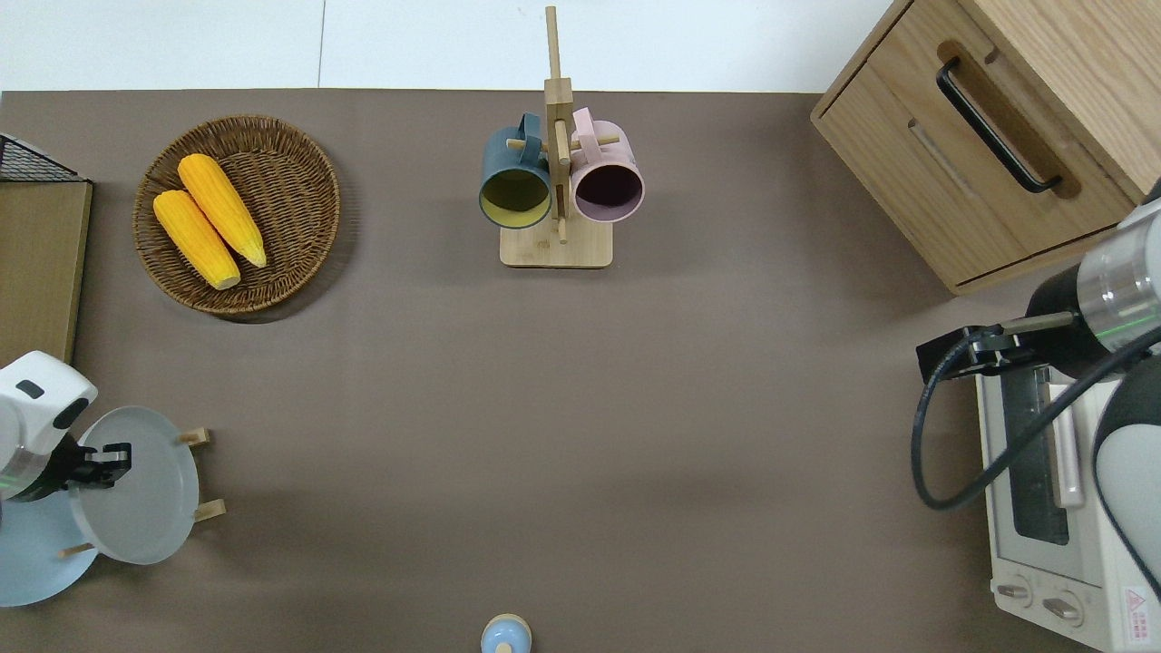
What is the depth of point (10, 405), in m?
0.512
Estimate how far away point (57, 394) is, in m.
0.542
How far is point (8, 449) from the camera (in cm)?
49.9
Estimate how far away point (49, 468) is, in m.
0.562
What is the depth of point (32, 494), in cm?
56.5
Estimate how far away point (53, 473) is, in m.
0.569
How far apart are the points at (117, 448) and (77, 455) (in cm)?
4.3
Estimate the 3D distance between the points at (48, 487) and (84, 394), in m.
0.101
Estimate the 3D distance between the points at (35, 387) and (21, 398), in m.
0.013
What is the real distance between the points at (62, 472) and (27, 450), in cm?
7.1
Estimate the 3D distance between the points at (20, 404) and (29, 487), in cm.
8.1
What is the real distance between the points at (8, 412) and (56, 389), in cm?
4.1
